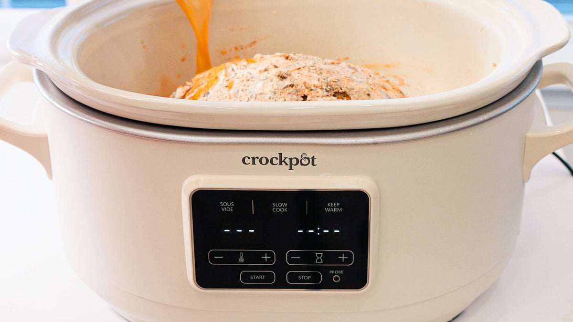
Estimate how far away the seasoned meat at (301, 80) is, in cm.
69.5
